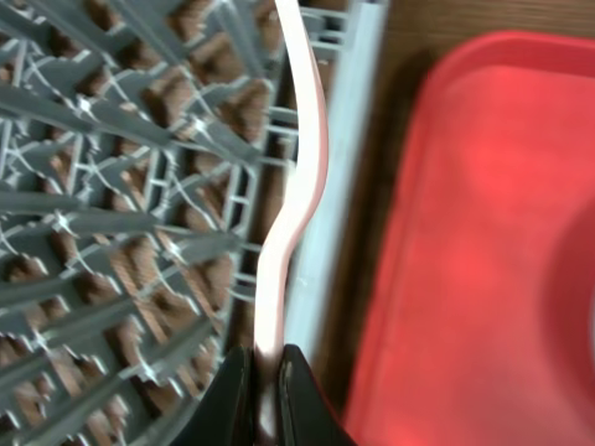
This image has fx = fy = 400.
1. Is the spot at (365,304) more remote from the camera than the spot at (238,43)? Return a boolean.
true
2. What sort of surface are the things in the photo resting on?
They are resting on a brown surface that looks like wood.
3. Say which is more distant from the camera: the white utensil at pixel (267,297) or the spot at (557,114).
the spot at (557,114)
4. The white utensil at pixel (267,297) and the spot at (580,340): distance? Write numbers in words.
nine inches
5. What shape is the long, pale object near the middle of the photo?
It is a long, thin shape with a gentle S-shaped bend.
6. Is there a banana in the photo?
No, there is no banana in the photo.
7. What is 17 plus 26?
43
